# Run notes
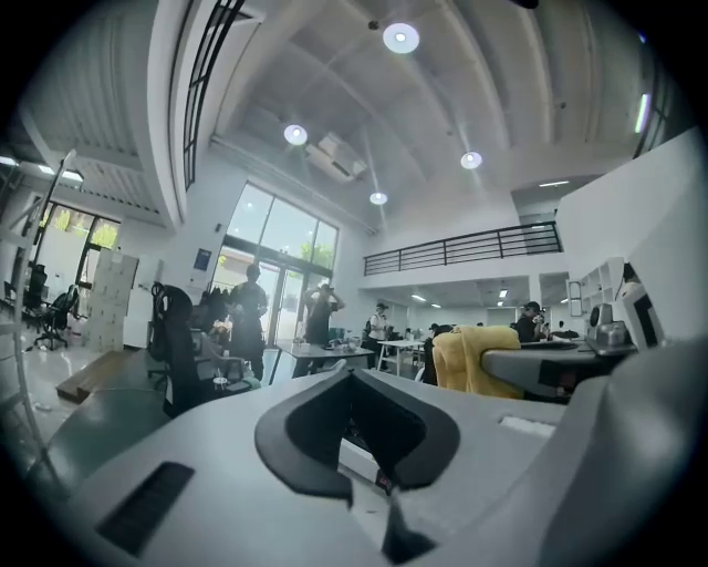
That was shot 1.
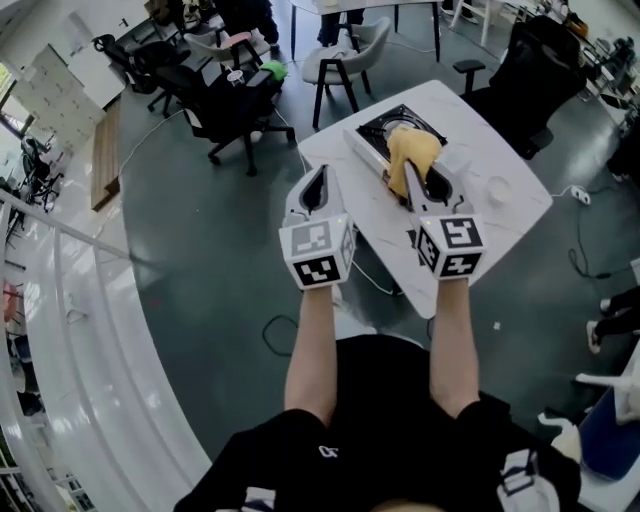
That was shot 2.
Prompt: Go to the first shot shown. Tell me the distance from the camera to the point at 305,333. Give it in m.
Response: Around 2.31 m

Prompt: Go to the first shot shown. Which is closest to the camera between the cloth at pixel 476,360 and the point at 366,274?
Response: The cloth at pixel 476,360

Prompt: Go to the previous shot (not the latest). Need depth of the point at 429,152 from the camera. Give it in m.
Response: Around 3.86 m

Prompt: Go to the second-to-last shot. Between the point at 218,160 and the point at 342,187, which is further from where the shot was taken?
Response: The point at 342,187

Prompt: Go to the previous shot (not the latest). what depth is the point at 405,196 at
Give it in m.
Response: Around 5.71 m

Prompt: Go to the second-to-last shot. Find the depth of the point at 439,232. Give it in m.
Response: Around 4.59 m

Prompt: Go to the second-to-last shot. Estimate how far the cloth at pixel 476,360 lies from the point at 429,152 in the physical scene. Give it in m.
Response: Around 5.85 m

